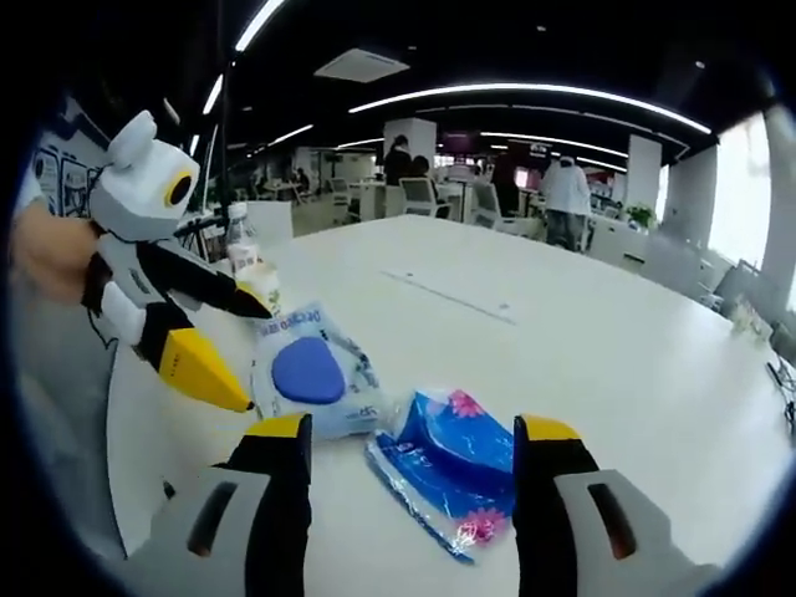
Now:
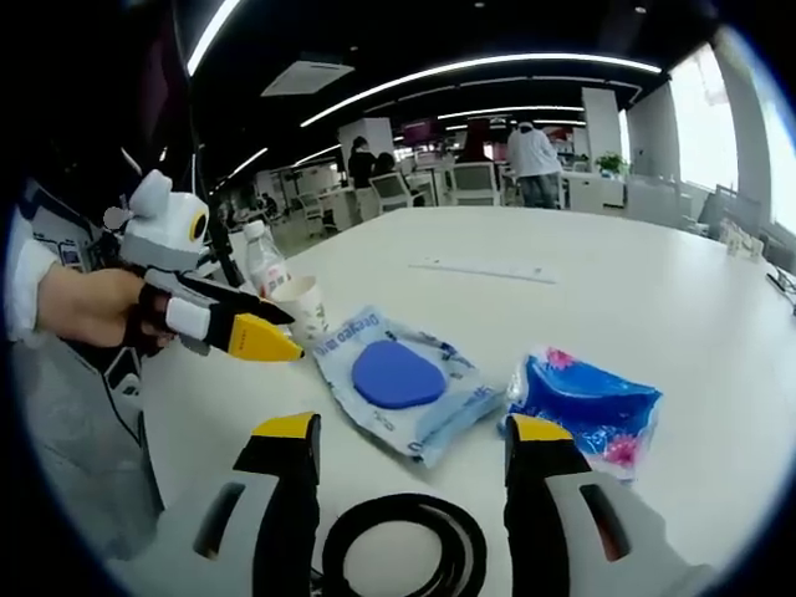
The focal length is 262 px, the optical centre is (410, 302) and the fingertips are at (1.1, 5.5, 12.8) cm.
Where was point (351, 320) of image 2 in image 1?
[297, 311]
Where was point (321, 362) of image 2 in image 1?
[259, 342]
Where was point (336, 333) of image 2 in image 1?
[280, 320]
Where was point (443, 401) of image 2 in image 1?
[333, 407]
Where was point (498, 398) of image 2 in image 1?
[375, 423]
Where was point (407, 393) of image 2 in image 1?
[306, 390]
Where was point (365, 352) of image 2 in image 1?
[294, 343]
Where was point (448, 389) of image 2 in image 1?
[342, 399]
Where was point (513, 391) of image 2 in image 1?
[389, 421]
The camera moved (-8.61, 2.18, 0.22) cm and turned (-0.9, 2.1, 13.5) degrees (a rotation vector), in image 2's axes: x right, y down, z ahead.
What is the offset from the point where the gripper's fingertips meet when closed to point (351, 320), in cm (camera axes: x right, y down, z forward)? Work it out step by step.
In image 1: (297, 311)
Lens distortion: too large to triangulate
Depth ≈ 33.1 cm
Right of the camera = (x - centre x) × depth / focal length = (351 - 410) × 33.1 / 262 = -7.5 cm
Down from the camera = (y - centre y) × depth / focal length = (320 - 302) × 33.1 / 262 = 2.3 cm
Offset = (right, down, depth) - fingertips = (-7.5, 2.3, 33.1) - (1.1, 5.5, 12.8) = (-8.6, -3.2, 20.3) cm
Is that point where the fingertips would close? no
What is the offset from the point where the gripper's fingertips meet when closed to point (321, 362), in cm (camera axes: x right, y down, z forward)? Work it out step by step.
In image 1: (259, 342)
Lens distortion: too large to triangulate
Depth ≈ 28.8 cm
Right of the camera ≈ -10.3 cm
Down from the camera ≈ 7.0 cm
Offset = (right, down, depth) - fingertips = (-10.3, 7.0, 28.8) - (1.1, 5.5, 12.8) = (-11.4, 1.5, 16.0) cm
Is that point where the fingertips would close? no
